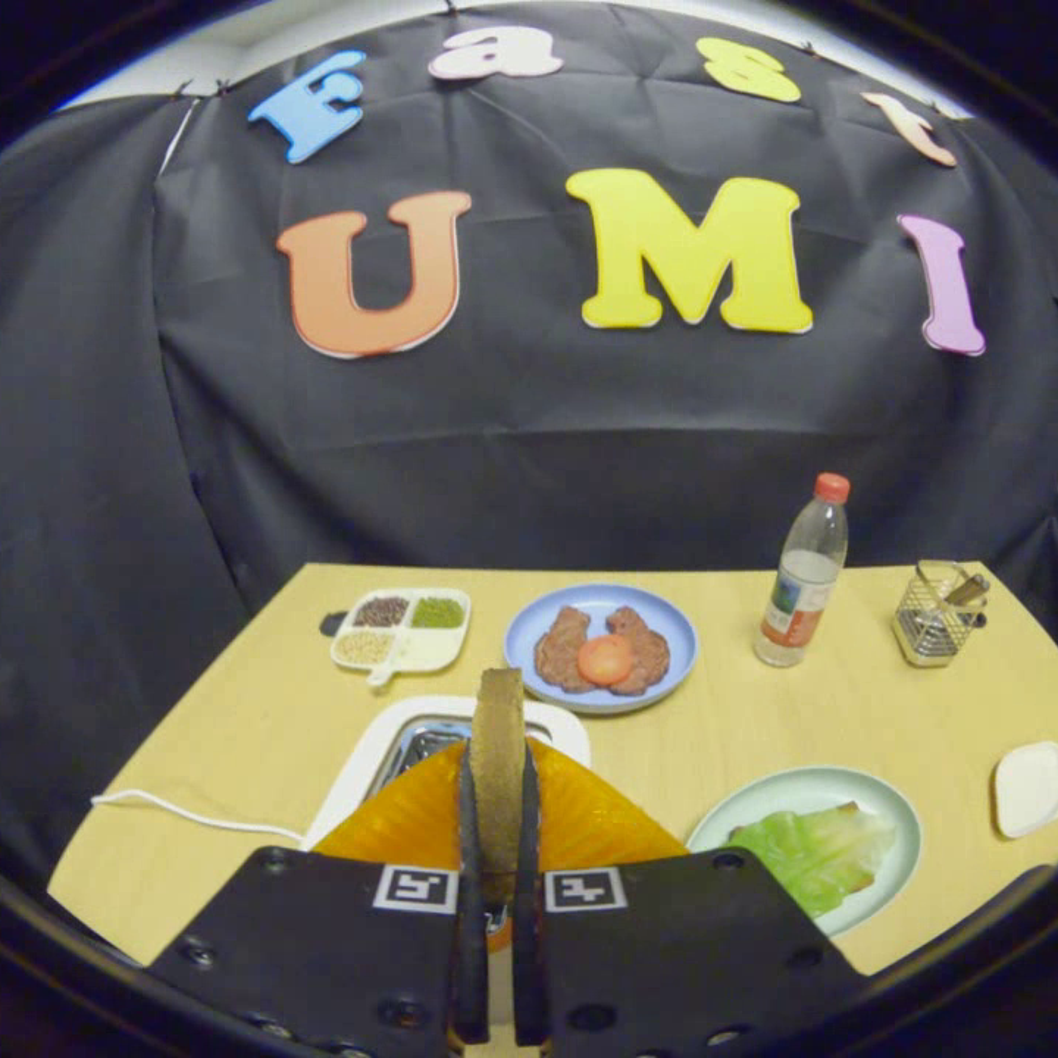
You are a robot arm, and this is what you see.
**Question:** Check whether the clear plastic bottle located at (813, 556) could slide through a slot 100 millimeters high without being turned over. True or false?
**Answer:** false

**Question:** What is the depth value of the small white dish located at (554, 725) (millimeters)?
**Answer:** 227 millimeters

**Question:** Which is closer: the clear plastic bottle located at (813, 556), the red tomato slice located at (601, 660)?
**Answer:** the clear plastic bottle

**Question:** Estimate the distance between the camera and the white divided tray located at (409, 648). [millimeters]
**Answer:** 515 millimeters

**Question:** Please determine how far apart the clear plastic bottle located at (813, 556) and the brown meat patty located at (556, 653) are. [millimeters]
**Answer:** 289 millimeters

